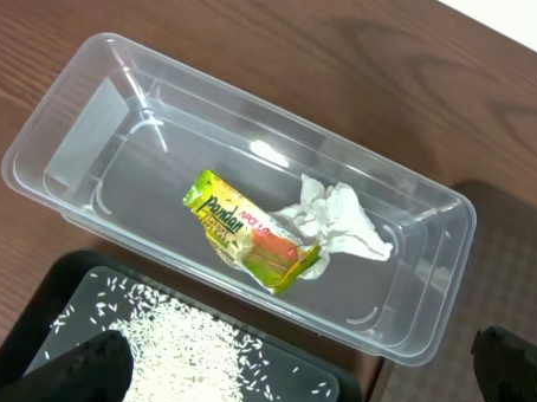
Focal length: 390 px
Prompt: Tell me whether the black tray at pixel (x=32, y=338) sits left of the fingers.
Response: Yes

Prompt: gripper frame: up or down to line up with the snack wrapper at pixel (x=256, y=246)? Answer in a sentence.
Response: In the end effector's frame, pointing straight at the snack wrapper at pixel (x=256, y=246) requires the gripper to move down.

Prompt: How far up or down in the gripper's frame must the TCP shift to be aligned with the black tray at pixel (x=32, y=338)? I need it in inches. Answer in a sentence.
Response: For the arm to point straight at the black tray at pixel (x=32, y=338), its up/down shift in the end effector's frame is 6.1 inches down.

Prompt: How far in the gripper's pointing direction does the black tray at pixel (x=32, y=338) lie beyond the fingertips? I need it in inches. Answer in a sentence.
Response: The forward offset of the black tray at pixel (x=32, y=338) from the gripper's fingertips along the tool axis is 6.4 inches.

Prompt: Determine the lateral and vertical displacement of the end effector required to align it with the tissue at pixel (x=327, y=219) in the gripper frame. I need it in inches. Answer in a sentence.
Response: In the gripper's own frame, pointing the fingers straight at the tissue at pixel (x=327, y=219) calls for a shift of 1.0 inches right and 3.2 inches down.

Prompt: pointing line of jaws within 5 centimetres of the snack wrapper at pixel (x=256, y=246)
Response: No

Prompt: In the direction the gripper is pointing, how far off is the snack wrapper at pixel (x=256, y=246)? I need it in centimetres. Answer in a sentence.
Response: For the fingertips to be even with the snack wrapper at pixel (x=256, y=246), the arm must advance 21.8 centimetres.

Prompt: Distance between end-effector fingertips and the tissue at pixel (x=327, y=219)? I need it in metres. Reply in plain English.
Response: Straight-line range from the fingertips to the tissue at pixel (x=327, y=219): 0.247 metres.

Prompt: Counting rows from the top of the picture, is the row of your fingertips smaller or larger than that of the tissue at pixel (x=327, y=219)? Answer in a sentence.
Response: The row number is larger for the fingertips.

